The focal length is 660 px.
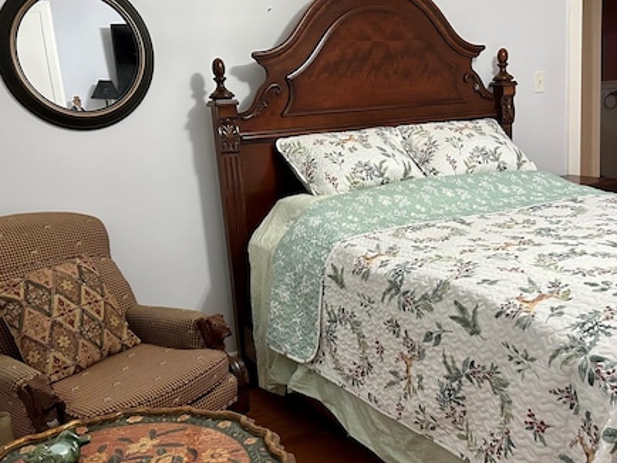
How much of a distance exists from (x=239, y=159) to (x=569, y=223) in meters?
1.33

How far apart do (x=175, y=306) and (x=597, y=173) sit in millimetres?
4270

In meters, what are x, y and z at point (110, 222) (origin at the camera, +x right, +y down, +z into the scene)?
(-0.80, -0.04, 2.72)

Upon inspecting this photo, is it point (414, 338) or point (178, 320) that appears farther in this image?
point (178, 320)

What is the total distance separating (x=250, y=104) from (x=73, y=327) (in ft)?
4.04

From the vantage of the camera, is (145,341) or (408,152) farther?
(408,152)

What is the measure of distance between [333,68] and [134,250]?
1.18 meters

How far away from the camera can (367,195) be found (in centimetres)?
252

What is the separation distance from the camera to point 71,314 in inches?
85.6

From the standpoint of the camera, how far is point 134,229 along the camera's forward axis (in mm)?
2765

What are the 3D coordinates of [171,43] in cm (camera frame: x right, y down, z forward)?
(-55, -76, 274)

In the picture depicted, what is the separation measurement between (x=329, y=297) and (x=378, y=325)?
0.29 metres

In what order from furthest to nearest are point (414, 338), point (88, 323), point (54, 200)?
point (54, 200)
point (88, 323)
point (414, 338)

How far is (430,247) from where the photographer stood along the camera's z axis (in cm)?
202

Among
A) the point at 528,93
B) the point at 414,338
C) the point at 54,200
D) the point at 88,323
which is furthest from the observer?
the point at 528,93

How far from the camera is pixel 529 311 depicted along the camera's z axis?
1430 mm

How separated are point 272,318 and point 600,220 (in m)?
1.22

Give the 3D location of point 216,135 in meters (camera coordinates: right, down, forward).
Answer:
(-0.37, -0.39, 2.75)

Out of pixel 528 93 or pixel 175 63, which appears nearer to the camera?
pixel 175 63

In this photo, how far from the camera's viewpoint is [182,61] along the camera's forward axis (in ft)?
9.09

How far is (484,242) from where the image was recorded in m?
2.04

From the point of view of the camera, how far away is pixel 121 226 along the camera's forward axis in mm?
2742

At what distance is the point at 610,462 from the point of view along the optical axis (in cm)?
116
